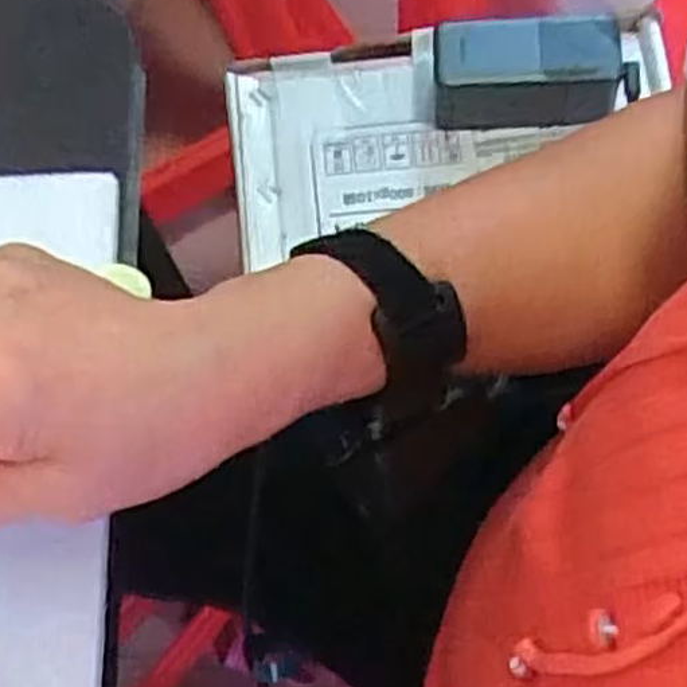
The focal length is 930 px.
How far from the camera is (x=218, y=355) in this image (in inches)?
11.65

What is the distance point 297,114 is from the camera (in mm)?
748

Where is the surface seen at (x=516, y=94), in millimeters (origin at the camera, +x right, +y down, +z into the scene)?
(125, -172, 701)

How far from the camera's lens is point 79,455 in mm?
266

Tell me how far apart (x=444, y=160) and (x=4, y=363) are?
20.51 inches

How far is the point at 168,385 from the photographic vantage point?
0.28m

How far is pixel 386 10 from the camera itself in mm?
1380

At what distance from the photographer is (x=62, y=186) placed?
0.37 metres

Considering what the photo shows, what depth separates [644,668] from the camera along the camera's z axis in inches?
9.09

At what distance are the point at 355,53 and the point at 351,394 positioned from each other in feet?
1.64

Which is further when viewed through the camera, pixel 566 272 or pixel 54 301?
pixel 566 272

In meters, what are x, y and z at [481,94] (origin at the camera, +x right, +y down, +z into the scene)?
(0.100, -0.171, 0.701)

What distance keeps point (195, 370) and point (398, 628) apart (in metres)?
0.29

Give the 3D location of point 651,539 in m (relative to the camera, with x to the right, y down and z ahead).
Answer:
(0.084, 0.053, 0.246)

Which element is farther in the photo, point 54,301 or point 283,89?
point 283,89

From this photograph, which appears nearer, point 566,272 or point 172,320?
point 172,320

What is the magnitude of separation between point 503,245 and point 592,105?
1.283ft

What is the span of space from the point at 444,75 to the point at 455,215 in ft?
1.23

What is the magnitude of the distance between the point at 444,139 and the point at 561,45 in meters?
0.10

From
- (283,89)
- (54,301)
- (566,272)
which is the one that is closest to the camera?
(54,301)

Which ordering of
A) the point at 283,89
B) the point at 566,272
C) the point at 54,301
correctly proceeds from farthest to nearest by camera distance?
the point at 283,89, the point at 566,272, the point at 54,301

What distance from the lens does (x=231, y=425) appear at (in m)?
0.29

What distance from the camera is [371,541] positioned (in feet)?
1.72
